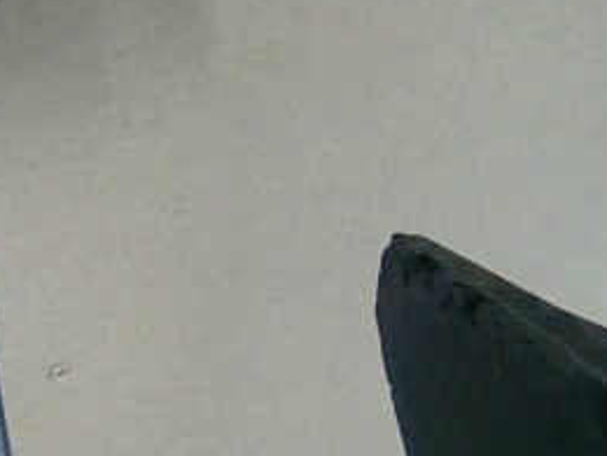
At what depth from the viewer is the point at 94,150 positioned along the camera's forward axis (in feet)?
0.627

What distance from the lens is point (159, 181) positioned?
0.205 meters

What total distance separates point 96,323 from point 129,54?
69 mm

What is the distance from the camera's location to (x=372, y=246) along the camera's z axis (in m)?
0.255

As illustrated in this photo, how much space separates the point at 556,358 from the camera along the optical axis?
103mm

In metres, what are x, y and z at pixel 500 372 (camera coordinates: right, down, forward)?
(0.020, 0.015, 0.114)

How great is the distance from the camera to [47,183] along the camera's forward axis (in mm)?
190

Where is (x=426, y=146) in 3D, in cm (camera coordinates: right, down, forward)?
(2.7, -1.9, 24.0)

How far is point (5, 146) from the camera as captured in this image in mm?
179

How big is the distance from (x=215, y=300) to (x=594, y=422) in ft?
0.494

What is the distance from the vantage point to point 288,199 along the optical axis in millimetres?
229

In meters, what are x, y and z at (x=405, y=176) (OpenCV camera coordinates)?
(0.022, -0.012, 0.243)

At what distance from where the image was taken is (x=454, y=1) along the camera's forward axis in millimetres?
214

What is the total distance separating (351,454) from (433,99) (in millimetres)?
129

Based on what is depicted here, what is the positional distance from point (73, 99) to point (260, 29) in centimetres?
3.9

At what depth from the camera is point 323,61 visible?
206mm
